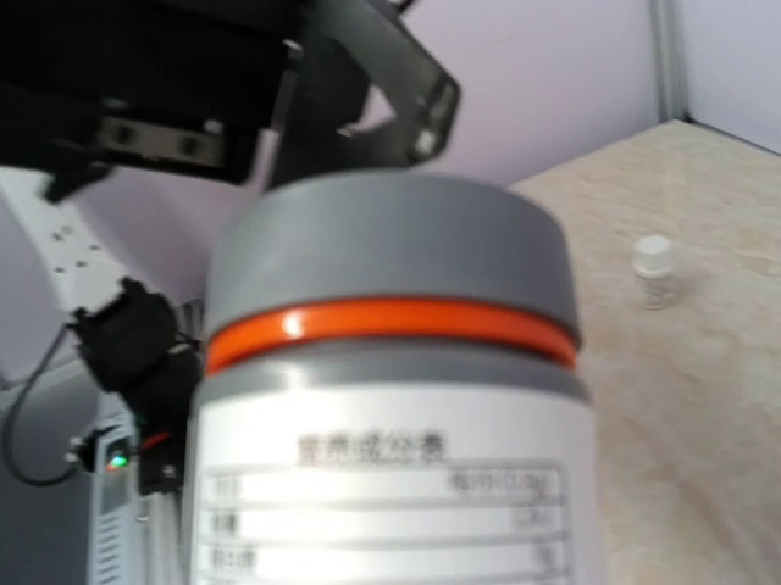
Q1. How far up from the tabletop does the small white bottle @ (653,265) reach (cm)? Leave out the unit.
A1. 6.0

